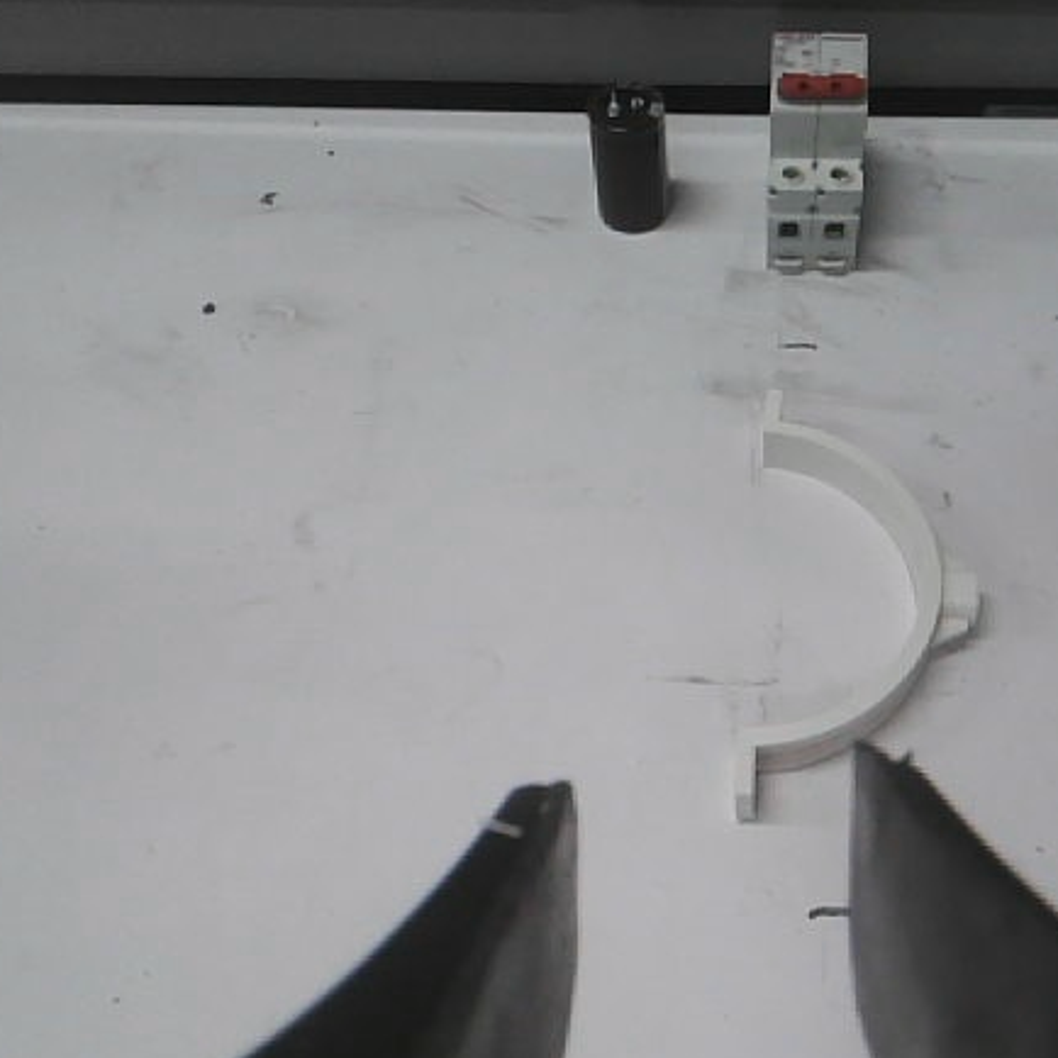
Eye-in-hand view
At its longest, the dark cylinder near <625, 113> measures roughly 5.6 cm.
The dark cylinder near <625, 113> has a width of 2.7 cm.
